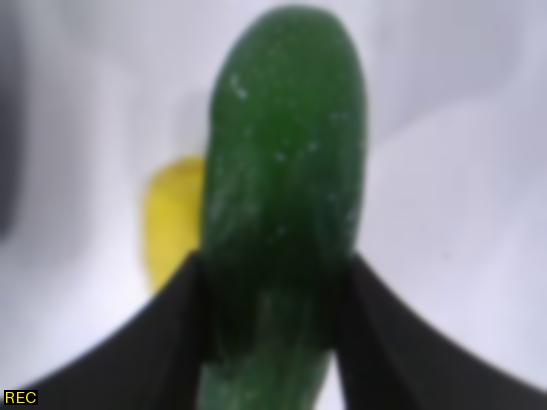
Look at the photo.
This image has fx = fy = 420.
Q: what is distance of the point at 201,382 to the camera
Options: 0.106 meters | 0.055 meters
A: 0.106 meters
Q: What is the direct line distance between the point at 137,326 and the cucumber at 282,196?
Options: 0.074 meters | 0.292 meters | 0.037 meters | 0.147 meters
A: 0.037 meters
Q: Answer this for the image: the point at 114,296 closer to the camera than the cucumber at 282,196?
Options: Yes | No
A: No
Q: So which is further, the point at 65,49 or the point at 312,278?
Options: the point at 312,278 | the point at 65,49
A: the point at 65,49
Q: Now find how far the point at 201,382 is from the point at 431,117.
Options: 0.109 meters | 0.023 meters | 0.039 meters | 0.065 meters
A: 0.109 meters
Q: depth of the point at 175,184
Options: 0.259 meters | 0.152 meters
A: 0.152 meters
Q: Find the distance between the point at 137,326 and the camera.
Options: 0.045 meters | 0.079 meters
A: 0.079 meters
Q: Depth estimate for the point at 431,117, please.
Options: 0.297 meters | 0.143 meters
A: 0.143 meters
